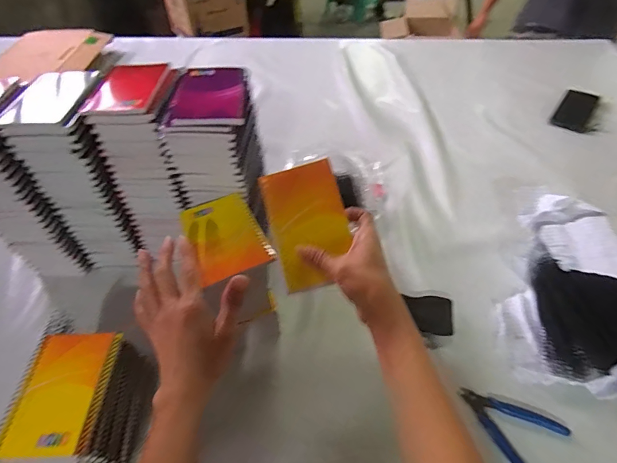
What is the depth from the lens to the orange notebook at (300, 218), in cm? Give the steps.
Edges: (290, 168), (325, 285)
Actual span across the line of sight: about 12.8 cm
Apparent span = sqrt((325 - 290)^2 + (285 - 168)^2) = 122 px
Focal length: about 390 px
Depth = focal length * actual span / apparent span = 390 * 12.8 / 122 = 40.9 cm
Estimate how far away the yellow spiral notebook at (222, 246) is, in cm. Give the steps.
Edges: (200, 279), (275, 252)
Actual span across the line of sight: about 9.7 cm
Apparent span = sqrt((275 - 200)^2 + (279 - 252)^2) = 80 px
Depth = focal length * actual span / apparent span = 390 * 9.7 / 80 = 47.3 cm
